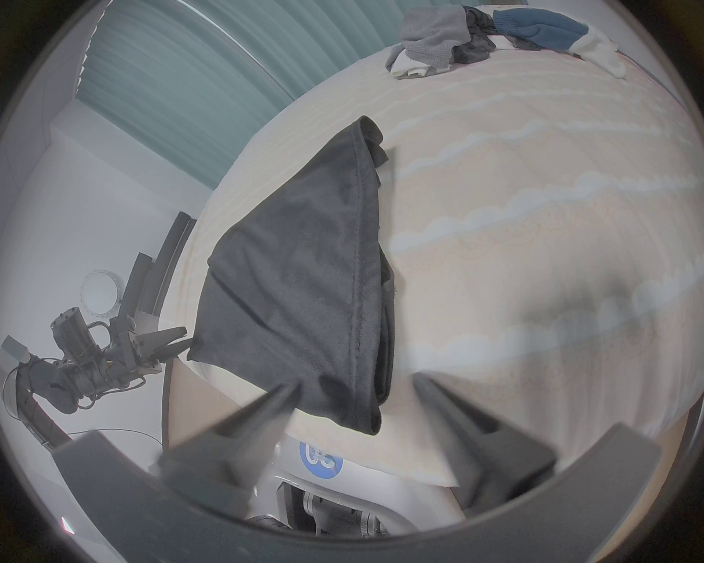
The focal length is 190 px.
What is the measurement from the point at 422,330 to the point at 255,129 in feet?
6.889

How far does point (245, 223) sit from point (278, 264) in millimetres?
152

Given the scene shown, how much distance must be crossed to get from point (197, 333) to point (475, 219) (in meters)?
0.421

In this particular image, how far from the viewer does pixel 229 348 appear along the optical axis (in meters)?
0.223

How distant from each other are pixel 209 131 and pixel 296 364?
2.338 meters

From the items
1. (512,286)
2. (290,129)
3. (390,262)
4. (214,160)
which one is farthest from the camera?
(214,160)

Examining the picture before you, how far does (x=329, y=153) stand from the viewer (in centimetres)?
19.9

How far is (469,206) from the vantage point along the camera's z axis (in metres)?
0.108

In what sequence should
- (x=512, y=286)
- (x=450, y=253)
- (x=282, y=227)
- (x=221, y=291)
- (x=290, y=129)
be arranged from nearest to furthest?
(x=512, y=286)
(x=450, y=253)
(x=282, y=227)
(x=221, y=291)
(x=290, y=129)

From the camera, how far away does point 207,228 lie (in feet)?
1.751

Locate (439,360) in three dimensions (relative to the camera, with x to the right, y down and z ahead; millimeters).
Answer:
(46, 41, 89)

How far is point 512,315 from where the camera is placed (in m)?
0.076

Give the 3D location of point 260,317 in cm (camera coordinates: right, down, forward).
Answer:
(-10.0, 3.9, 19.5)

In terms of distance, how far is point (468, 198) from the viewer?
0.362ft

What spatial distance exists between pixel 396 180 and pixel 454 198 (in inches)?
2.24

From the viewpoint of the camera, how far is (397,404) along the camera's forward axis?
3.64 inches

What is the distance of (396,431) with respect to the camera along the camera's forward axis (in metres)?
0.087

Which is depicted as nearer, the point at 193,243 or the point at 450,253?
the point at 450,253

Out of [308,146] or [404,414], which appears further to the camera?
[308,146]

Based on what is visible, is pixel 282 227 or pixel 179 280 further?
pixel 179 280

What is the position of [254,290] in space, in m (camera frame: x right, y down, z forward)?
(-0.119, 0.010, 0.217)

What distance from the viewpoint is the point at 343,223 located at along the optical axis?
0.560 feet

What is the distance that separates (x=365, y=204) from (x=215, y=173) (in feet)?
8.674
